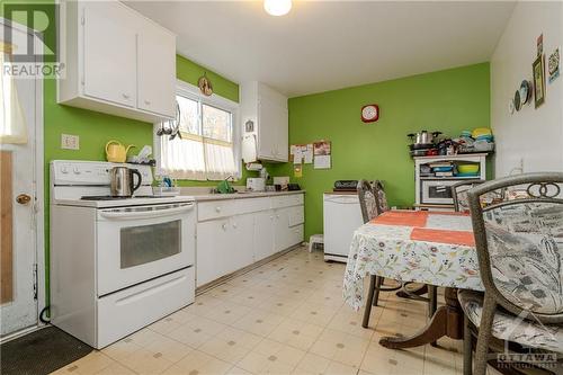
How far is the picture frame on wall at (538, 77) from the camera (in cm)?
174.5
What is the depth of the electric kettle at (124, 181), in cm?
198.2
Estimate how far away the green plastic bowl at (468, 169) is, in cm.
306.1
